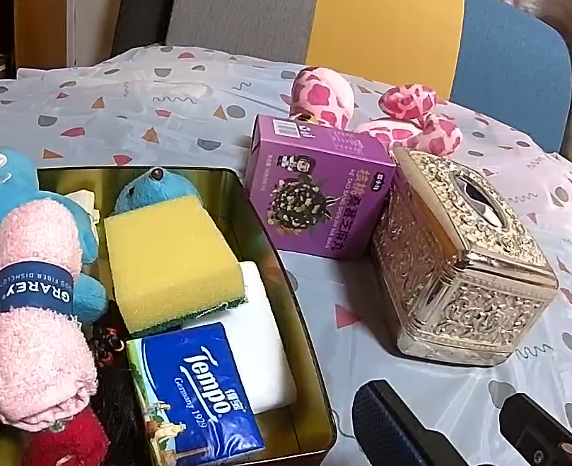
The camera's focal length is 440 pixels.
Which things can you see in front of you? I can see a bin holding a yellow sponge, a blue Tempo pack, a rolled pink towel and soft toys, with a purple box, an ornate metallic box and pink spotted items beyond it.
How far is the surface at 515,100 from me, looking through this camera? Maybe 100.2 centimetres.
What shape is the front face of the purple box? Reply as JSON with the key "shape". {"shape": "rectangle"}
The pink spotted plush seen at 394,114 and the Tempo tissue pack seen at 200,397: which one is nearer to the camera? The Tempo tissue pack, by the look of it.
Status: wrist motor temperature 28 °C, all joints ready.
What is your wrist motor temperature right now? 28 °C
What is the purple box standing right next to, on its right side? An ornate metallic box
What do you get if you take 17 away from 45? 28
